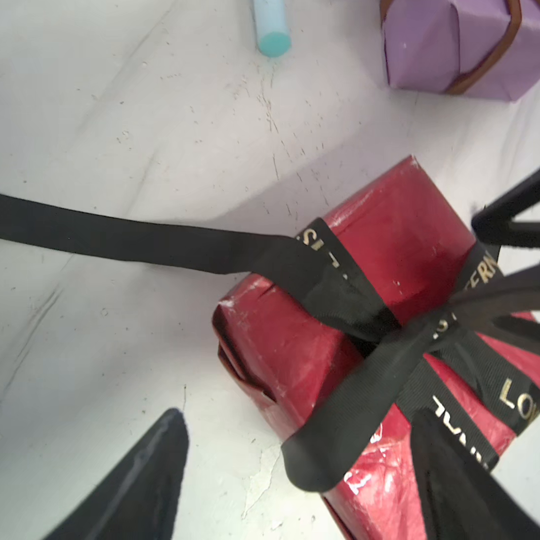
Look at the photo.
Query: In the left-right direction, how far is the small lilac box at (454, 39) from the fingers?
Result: 11 cm right
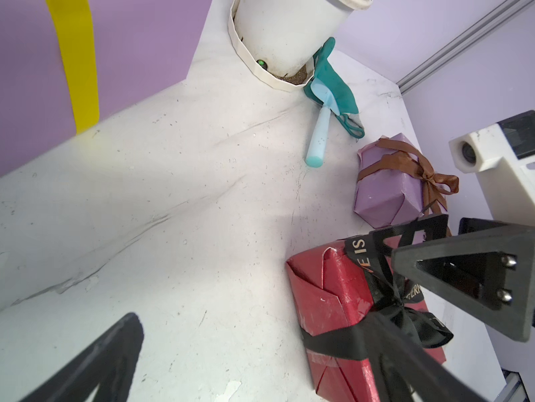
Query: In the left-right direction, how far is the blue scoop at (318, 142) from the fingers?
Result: 9 cm right
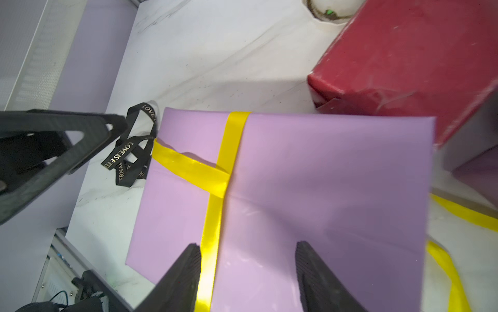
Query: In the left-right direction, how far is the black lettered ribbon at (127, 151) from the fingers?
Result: 29 cm left
